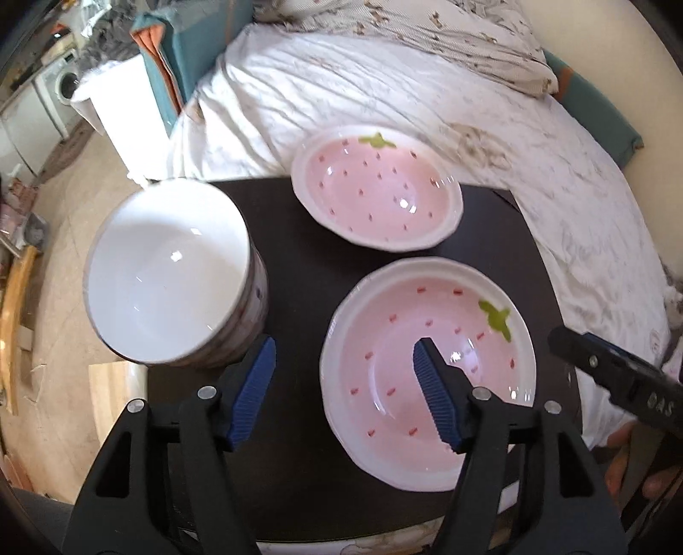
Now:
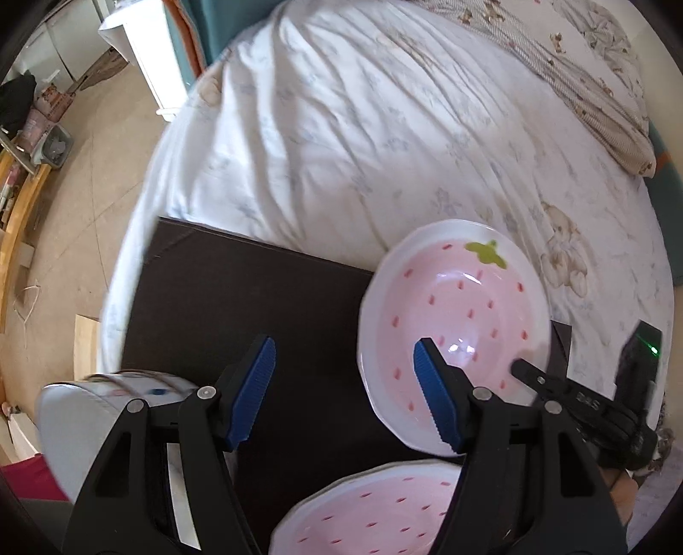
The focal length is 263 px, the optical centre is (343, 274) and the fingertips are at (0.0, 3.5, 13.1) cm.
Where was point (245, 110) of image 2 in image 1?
[223, 119]
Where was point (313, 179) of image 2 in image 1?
[280, 141]
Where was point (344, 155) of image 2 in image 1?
[296, 128]
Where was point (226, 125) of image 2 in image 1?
[213, 129]
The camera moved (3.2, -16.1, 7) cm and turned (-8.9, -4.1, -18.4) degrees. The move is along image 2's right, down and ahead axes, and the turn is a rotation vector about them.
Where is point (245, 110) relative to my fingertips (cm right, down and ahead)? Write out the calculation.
Match in image 1: (223, 119)
Lens distortion: too large to triangulate
Depth by eye ≈ 22.4 cm
Right of the camera ≈ -10.3 cm
Down from the camera ≈ -17.3 cm
From the fingertips = (right, down, depth) − fingertips = (-10.3, -17.3, 22.4) − (0.0, 3.5, 13.1) = (-10.3, -20.8, 9.3) cm
Between the fingers? no
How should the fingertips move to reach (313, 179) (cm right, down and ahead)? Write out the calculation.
Match in image 1: (280, 141)
Lens distortion: too large to triangulate
Depth by eye ≈ 22.7 cm
Right of the camera ≈ -2.7 cm
Down from the camera ≈ -8.6 cm
From the fingertips = (right, down, depth) − fingertips = (-2.7, -8.6, 22.7) − (0.0, 3.5, 13.1) = (-2.7, -12.1, 9.6) cm
Between the fingers? no
